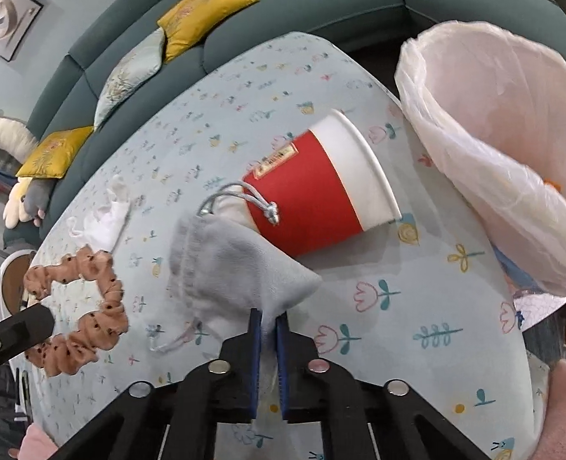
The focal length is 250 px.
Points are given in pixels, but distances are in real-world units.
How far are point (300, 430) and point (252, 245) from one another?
0.100 metres

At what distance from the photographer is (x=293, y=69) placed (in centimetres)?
24.6

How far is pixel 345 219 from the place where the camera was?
11.9cm

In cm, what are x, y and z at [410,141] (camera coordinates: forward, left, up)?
(14.6, -8.3, 5.9)

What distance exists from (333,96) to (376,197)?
131 mm

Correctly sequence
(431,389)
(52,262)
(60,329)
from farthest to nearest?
(52,262), (60,329), (431,389)

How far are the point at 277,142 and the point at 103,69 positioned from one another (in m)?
1.491

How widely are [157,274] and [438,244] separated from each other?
0.209 metres

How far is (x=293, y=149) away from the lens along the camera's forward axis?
0.131 meters

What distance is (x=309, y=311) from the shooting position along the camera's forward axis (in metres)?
0.131

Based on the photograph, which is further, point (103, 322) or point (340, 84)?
point (340, 84)

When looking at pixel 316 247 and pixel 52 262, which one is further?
pixel 52 262

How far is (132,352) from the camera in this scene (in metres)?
0.177

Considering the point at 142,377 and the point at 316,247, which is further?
the point at 142,377

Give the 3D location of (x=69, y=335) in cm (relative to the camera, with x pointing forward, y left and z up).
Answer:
(8.0, 9.8, -4.6)

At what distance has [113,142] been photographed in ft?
2.536

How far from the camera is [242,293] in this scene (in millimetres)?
121

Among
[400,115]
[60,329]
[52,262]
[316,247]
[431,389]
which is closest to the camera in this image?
[431,389]

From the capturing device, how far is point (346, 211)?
0.384ft

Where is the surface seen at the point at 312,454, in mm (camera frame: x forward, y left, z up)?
(93, -17, -114)

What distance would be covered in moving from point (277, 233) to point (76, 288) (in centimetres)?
36.0

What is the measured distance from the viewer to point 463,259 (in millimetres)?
105

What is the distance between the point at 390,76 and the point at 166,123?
0.869 m
